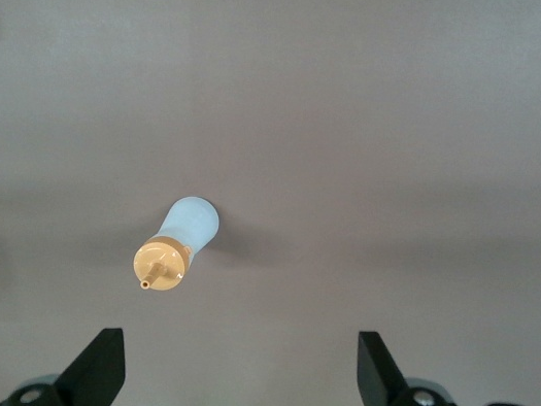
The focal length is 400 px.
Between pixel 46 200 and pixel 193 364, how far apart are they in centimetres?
32.6

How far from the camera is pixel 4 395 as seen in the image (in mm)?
652

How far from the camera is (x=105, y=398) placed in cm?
13.5

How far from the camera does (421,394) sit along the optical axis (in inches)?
4.19

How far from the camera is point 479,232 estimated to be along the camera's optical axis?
54.1 centimetres

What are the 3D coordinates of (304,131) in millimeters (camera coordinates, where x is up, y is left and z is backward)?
(93, -44, -517)

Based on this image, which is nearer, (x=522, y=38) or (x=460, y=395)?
(x=522, y=38)

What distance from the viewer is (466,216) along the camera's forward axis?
0.536 m

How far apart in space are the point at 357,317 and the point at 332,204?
6.93 inches

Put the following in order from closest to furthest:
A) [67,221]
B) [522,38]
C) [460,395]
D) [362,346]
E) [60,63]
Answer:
[362,346], [522,38], [60,63], [67,221], [460,395]

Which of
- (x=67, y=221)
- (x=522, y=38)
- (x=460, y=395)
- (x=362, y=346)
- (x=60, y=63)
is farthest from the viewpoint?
(x=460, y=395)

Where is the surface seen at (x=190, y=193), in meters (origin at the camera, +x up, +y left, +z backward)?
(0.014, 0.110, -0.546)

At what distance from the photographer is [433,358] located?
1.953 ft

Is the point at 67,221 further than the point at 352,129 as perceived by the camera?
Yes

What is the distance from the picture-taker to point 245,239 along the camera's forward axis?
56.0 centimetres

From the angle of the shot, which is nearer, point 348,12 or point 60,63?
point 348,12

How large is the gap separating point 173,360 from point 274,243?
250 millimetres

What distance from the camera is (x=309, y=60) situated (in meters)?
0.494

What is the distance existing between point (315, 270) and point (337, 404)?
23.0cm

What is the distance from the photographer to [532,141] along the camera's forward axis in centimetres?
50.6

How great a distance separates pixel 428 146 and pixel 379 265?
17.4 cm

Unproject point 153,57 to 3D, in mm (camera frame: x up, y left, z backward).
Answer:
(186, 150, -502)

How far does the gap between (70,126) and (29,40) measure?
0.117 meters
